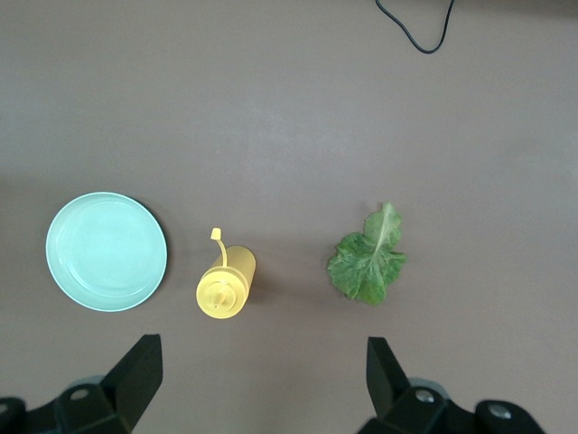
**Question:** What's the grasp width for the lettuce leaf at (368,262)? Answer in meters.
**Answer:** About 0.106 m

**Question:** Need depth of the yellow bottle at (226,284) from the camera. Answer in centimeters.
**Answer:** About 41.8 cm

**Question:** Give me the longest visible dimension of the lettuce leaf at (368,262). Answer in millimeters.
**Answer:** About 161 mm

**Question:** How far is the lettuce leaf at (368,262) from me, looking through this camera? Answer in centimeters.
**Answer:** About 57.4 cm

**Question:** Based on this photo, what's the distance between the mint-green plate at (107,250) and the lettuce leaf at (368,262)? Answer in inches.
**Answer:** About 17.2 in

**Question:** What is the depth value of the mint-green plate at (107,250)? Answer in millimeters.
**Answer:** About 583 mm

